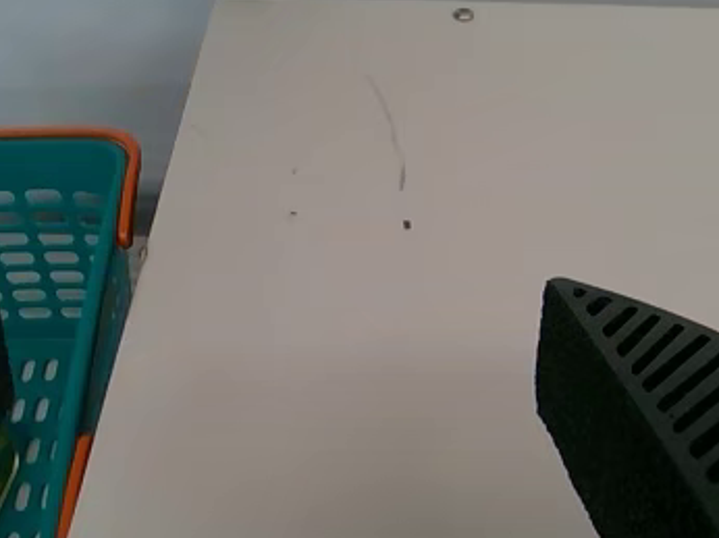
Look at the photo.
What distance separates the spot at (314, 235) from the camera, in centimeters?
It's roughly 41.5 centimeters from the lens.
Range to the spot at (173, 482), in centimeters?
31.7 centimeters.
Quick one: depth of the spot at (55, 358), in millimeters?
Looks like 554 millimeters.
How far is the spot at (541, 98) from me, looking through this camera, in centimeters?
50.0 centimeters from the camera.
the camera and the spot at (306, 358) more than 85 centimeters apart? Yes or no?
no
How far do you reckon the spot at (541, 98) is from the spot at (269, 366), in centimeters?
Roughly 25.3 centimeters in a straight line.
